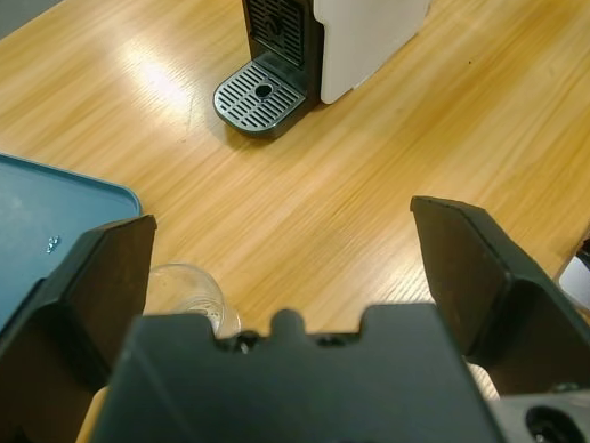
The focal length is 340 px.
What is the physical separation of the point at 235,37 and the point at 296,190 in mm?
236

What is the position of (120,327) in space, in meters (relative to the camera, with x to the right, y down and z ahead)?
(-0.048, 0.029, 0.090)

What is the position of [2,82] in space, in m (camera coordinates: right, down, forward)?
(-0.370, -0.176, 0.422)

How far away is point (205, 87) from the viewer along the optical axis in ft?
1.334

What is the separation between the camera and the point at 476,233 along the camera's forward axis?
87 millimetres

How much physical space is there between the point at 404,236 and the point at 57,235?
337 millimetres

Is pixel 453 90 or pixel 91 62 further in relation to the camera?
pixel 91 62

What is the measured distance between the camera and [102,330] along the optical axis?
0.266 feet

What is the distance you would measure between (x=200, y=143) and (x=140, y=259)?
29.0 cm

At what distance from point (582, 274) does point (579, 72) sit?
257mm

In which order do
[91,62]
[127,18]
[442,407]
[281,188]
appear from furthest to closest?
[127,18], [91,62], [281,188], [442,407]

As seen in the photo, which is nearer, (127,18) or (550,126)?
(550,126)

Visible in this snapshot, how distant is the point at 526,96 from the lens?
1.274 feet

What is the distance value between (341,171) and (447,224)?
256mm

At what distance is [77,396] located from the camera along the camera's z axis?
0.076m

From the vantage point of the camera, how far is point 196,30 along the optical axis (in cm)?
44.9

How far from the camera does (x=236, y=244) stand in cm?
32.1

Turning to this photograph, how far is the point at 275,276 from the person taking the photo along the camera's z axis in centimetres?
30.7

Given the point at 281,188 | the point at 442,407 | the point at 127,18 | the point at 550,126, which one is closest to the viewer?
the point at 442,407

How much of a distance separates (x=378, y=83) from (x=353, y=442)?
416 millimetres

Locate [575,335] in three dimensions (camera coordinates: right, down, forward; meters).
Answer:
(0.052, 0.021, 0.063)

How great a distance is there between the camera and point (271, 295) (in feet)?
0.983

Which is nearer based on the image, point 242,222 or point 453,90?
point 242,222
